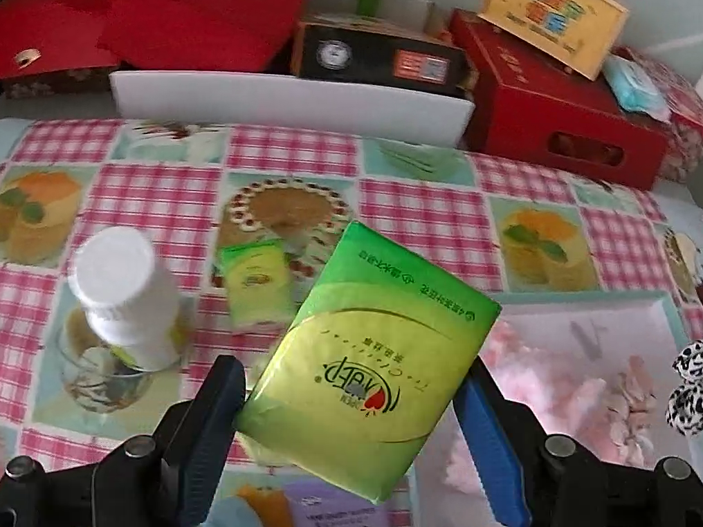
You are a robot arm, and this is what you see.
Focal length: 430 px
If a point cloud filter discards everything beyond a cutoff distance, which of the green packet at <387, 334> or the white bottle at <129, 297> could survive while the other is cut?
1: the white bottle 2: the green packet
2
Would you need to subtract from the white bottle at <129, 297>'s x-coordinate to reach the centre's x?
1: yes 2: no
2
Consider two statements: the white bottle at <129, 297> is to the right of the green packet at <387, 334>, and the white bottle at <129, 297> is to the left of the green packet at <387, 334>. Which statement fails, the second claim or the first claim?
1: the second claim 2: the first claim
2
If the white bottle at <129, 297> gets picked up only if it is not closer to the camera than the green packet at <387, 334>, does the white bottle at <129, 297> get picked up?
1: no 2: yes
2
